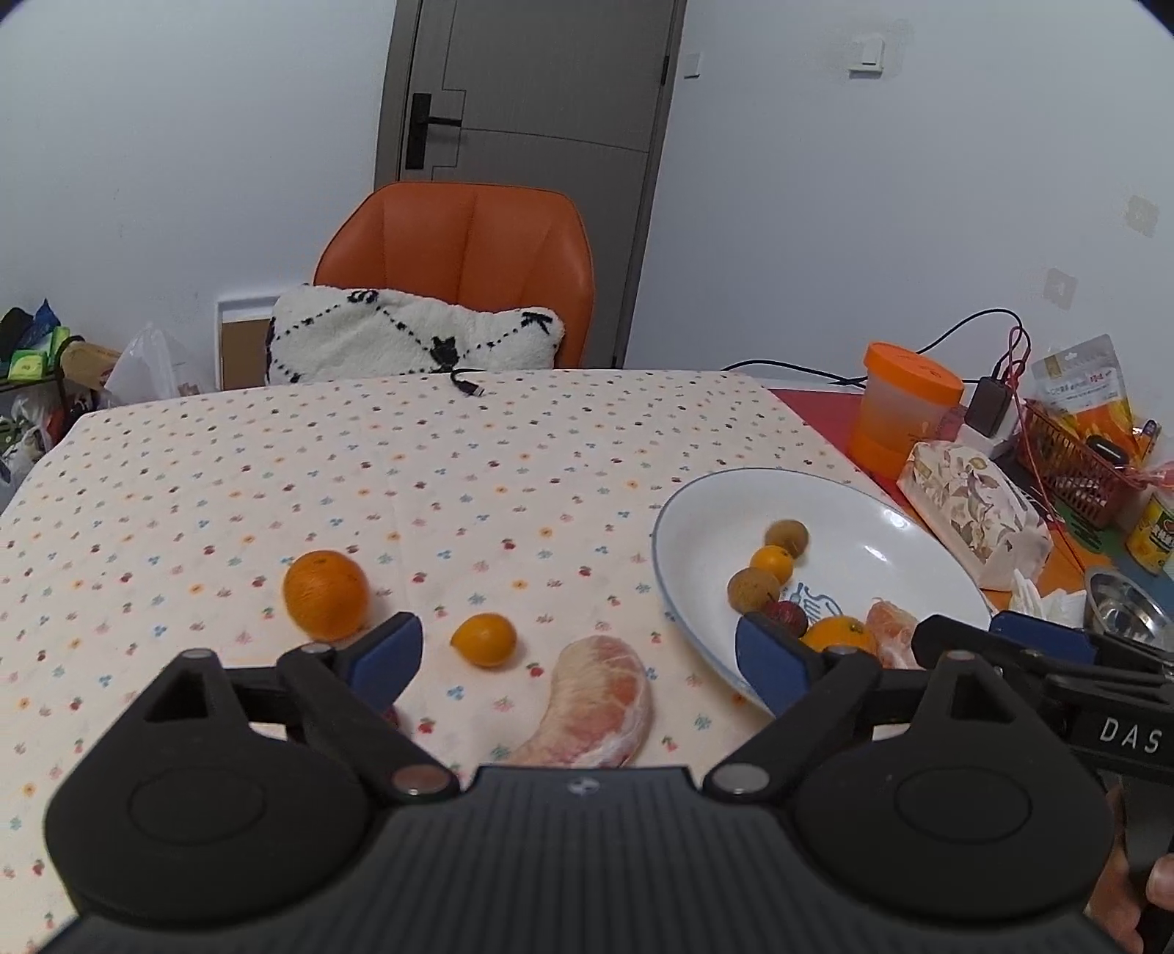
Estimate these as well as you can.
To fit around the small fruit at column 486, row 637, the fingers should spread 25 millimetres.
The z-distance from the camera to the small fruit at column 486, row 637 is 226 millimetres.
